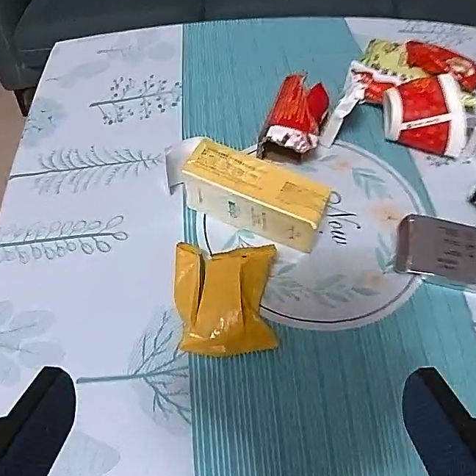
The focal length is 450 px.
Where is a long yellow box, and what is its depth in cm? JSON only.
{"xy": [249, 194], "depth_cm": 33.4}
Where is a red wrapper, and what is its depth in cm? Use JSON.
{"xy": [433, 58], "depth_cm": 46.3}
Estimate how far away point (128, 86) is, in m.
0.491
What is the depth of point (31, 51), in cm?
117.8
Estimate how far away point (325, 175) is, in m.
0.410
